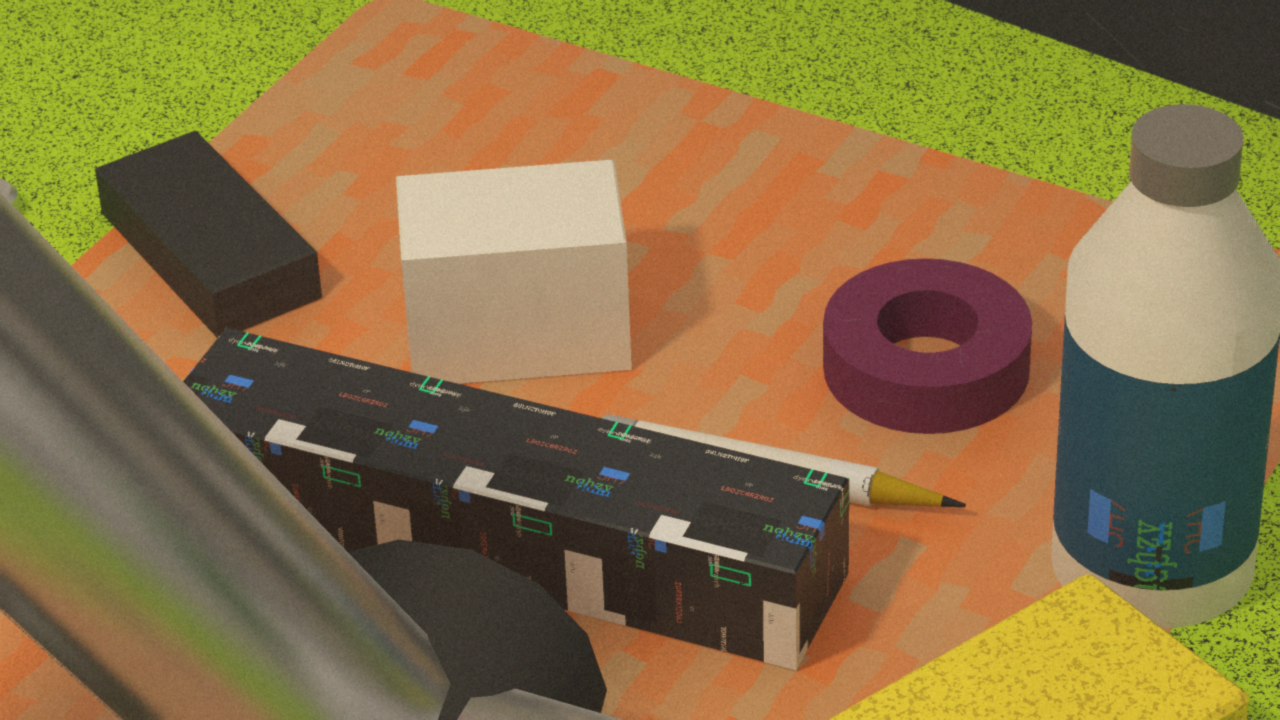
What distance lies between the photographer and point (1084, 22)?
1.34 m

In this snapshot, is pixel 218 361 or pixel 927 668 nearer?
pixel 927 668

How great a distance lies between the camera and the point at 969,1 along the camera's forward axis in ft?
4.51

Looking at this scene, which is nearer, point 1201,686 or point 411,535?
point 1201,686

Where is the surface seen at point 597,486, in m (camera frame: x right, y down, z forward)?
(-0.012, 0.037, 1.018)

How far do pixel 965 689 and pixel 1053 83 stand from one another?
347 mm

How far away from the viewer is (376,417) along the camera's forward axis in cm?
104.6

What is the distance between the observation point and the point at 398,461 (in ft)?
3.38

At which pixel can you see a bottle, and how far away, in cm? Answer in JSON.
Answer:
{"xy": [1168, 378], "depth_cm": 96.2}

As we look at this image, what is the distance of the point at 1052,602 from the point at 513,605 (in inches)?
6.45

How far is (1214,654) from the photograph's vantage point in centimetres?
101.1

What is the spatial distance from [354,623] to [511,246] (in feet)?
0.84

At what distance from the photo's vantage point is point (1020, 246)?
3.828ft

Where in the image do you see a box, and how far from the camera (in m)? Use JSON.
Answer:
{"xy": [515, 272], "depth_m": 1.092}

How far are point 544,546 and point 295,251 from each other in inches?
6.84

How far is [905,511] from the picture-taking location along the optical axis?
1.06 metres

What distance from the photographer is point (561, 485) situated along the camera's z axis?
3.342ft

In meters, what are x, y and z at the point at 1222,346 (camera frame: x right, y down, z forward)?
(0.159, -0.004, 0.957)
